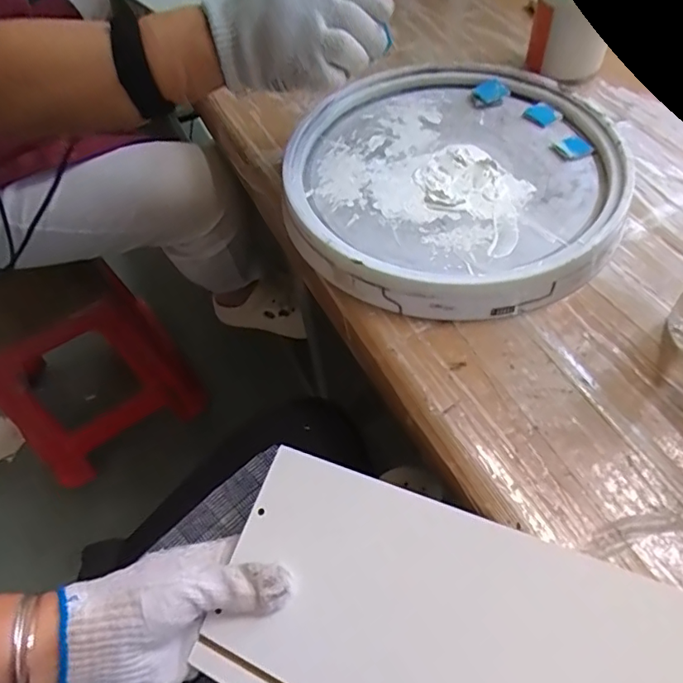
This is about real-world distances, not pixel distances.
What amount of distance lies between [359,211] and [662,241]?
0.253 metres

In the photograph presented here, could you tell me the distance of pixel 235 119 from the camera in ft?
1.899

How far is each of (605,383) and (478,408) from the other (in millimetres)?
91

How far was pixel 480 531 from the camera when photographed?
316 millimetres

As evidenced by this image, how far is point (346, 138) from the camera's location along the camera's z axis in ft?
1.646

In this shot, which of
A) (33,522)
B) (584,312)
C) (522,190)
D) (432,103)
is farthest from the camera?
(33,522)

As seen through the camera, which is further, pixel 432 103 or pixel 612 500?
pixel 432 103

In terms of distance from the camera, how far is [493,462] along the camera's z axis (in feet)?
1.110

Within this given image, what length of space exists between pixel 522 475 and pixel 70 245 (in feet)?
2.036

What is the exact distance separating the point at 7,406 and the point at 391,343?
879 mm

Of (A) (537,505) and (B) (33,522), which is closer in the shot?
(A) (537,505)

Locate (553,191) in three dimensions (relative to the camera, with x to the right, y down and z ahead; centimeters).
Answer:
(18.0, -12.7, 44.7)

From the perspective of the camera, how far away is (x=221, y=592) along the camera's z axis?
31.6 centimetres

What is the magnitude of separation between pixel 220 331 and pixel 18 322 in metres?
0.389

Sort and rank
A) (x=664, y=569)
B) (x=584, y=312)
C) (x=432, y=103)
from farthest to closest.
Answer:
(x=432, y=103), (x=584, y=312), (x=664, y=569)

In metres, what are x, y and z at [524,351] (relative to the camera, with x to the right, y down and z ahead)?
(0.133, 0.008, 0.384)

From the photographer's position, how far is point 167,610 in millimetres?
303

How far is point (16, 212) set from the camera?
25.54 inches

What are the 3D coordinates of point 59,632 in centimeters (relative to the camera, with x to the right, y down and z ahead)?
(-16.1, 16.5, 30.0)

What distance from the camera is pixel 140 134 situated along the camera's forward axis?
0.626 meters

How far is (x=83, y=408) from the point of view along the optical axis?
1327 millimetres

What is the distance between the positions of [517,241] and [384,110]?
0.686ft

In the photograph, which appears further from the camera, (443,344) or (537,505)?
(443,344)
